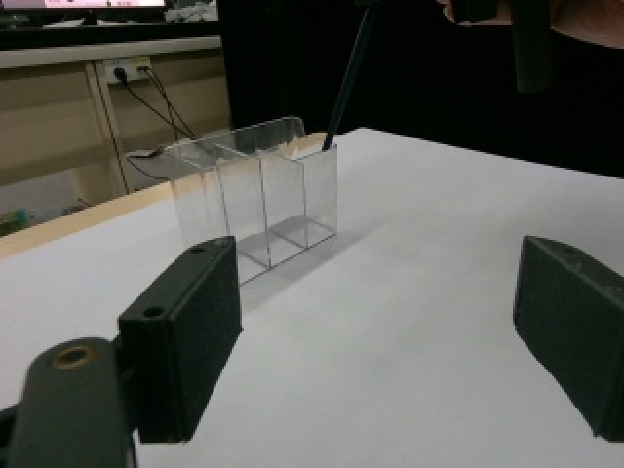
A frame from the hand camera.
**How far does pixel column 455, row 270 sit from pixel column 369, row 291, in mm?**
78 millimetres.

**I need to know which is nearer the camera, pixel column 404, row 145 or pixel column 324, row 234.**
Pixel column 324, row 234.

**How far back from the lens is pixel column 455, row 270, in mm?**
341 millimetres.

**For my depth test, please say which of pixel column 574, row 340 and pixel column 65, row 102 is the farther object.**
Pixel column 65, row 102.

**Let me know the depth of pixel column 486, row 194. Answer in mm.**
468 millimetres.

